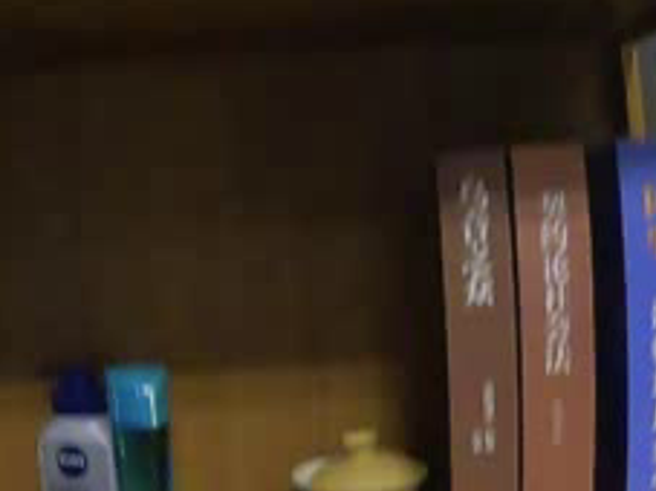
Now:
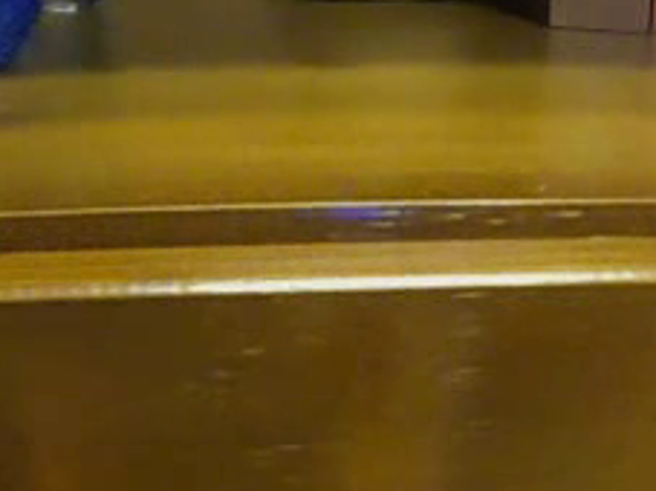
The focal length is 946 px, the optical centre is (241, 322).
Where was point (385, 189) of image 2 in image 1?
out of view
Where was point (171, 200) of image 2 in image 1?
out of view
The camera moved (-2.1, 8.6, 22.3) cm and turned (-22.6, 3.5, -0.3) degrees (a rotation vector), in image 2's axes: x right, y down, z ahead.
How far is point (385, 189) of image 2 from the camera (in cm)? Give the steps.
Same point in image 1: out of view, so can't triangulate
Depth ≈ 12.2 cm
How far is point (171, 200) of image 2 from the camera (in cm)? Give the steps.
Same point in image 1: out of view, so can't triangulate
Depth ≈ 12.0 cm
